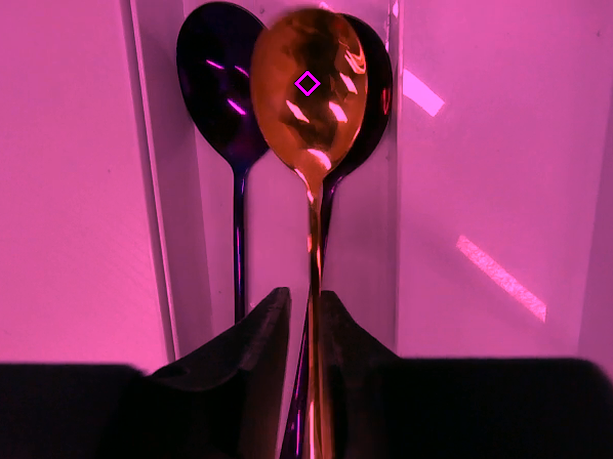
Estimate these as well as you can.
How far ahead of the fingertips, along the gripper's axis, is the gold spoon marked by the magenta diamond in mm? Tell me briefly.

Close to 41 millimetres.

